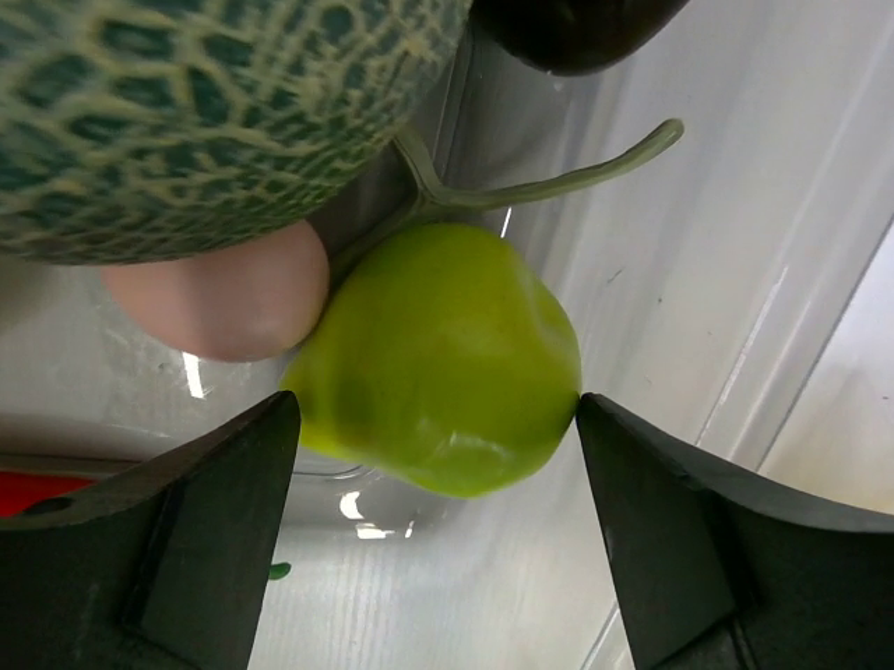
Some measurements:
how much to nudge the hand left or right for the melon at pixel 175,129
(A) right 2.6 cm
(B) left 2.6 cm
B
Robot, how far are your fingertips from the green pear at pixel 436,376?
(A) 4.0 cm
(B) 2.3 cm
B
